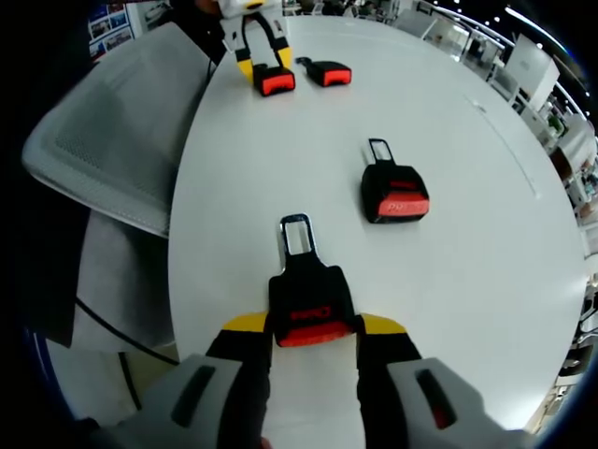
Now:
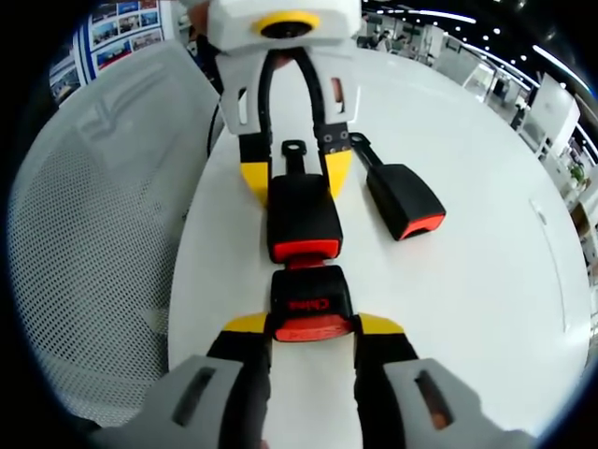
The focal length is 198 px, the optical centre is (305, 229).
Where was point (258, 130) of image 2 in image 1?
[244, 47]
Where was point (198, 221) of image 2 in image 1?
[207, 101]
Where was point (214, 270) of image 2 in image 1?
[219, 112]
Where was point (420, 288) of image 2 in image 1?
[341, 102]
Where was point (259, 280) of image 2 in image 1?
[246, 107]
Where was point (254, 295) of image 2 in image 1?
[243, 112]
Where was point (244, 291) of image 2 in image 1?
[237, 113]
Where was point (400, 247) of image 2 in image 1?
[327, 89]
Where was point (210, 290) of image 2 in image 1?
[217, 119]
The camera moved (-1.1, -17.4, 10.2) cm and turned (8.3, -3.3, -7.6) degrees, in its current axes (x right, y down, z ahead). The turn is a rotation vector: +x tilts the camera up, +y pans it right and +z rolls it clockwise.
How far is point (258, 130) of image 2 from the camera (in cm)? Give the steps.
Match in image 1: (244, 47)
Lens distortion: too large to triangulate
Depth by eye: about 12.3 cm
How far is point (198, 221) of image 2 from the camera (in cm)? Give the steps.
Match in image 1: (207, 101)
Lens distortion: too large to triangulate
Depth by eye: about 17.1 cm
